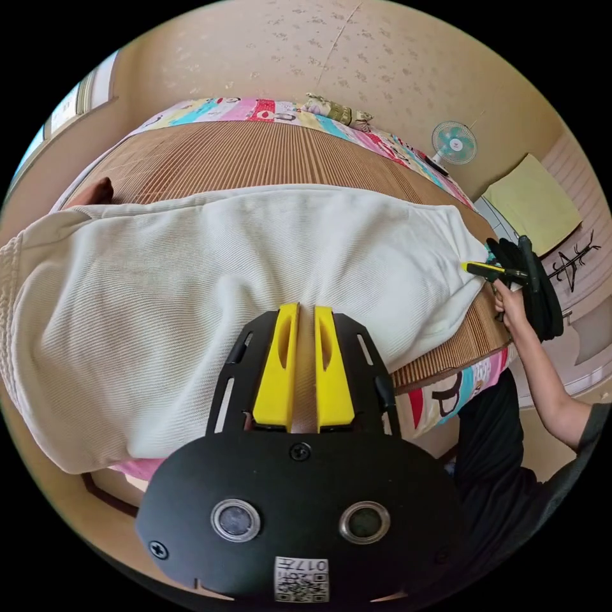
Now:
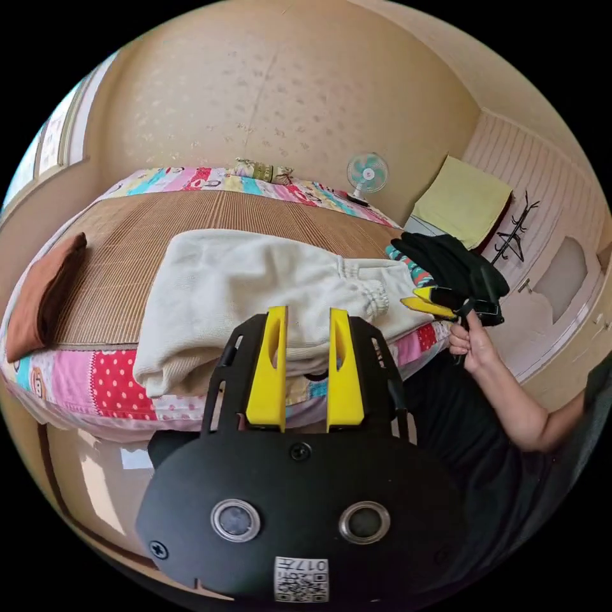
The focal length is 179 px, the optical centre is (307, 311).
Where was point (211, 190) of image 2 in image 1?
[286, 124]
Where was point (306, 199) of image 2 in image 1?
[394, 155]
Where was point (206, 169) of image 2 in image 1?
[268, 102]
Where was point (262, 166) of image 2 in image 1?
[339, 106]
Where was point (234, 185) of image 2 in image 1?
[312, 121]
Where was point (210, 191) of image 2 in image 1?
[285, 125]
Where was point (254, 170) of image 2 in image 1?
[330, 109]
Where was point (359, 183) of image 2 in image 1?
[443, 150]
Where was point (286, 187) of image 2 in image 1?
[367, 135]
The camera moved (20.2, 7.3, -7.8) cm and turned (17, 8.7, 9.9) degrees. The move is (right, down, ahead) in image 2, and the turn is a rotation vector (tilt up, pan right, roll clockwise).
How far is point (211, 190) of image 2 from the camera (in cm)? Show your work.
Match in image 1: (286, 124)
Lens distortion: too large to triangulate
Estimated depth ≈ 65.0 cm
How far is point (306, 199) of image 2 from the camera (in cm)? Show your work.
Match in image 1: (394, 155)
Lens distortion: too large to triangulate
Estimated depth ≈ 96.4 cm
